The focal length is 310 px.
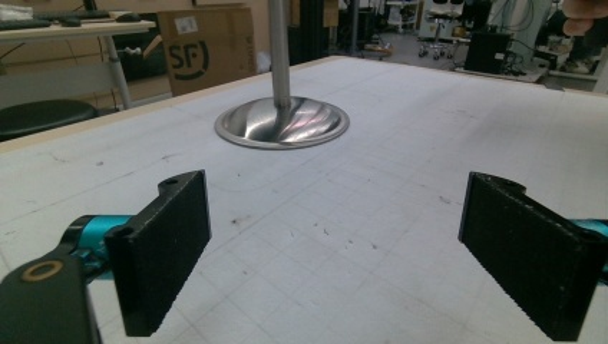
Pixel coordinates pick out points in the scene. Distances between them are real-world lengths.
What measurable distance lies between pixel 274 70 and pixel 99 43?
6.607 ft

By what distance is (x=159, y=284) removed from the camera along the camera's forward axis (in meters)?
0.07

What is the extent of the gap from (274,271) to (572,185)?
23.9 centimetres

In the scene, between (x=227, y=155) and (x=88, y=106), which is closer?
(x=227, y=155)

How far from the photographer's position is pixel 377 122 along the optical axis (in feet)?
1.15

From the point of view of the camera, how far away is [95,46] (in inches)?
71.49

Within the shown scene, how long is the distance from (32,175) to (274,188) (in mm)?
205

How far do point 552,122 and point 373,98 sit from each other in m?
0.20

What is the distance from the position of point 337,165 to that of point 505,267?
193mm

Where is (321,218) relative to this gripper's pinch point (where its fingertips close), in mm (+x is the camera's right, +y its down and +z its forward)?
(2, 23, 94)

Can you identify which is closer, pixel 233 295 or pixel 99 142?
pixel 233 295

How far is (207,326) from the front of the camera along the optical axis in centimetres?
14.3

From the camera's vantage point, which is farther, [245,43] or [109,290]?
[245,43]

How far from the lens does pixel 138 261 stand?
0.06 m

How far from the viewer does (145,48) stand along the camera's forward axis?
201.9 cm

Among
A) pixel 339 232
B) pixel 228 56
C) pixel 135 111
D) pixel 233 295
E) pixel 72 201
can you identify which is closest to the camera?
pixel 233 295

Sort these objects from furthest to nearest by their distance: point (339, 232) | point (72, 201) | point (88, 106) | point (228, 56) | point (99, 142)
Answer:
1. point (228, 56)
2. point (88, 106)
3. point (99, 142)
4. point (72, 201)
5. point (339, 232)

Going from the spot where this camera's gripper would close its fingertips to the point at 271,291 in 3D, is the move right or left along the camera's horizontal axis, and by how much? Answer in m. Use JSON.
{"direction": "left", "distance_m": 0.026}

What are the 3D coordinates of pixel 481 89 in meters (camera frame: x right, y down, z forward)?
(0.262, -0.122, 0.458)

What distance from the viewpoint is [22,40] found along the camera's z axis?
114.8cm

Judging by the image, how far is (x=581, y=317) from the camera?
6.1 cm

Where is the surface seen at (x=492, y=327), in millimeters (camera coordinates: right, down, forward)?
(86, 71, 141)

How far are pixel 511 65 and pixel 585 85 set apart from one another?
1.934 feet

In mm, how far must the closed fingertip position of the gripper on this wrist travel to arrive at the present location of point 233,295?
83

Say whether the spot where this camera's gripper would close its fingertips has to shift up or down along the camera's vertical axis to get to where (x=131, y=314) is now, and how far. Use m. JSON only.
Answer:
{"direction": "down", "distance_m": 0.023}

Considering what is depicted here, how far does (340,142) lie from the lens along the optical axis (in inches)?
12.08

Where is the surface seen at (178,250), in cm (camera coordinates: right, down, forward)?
(-3.3, 2.0, 8.1)
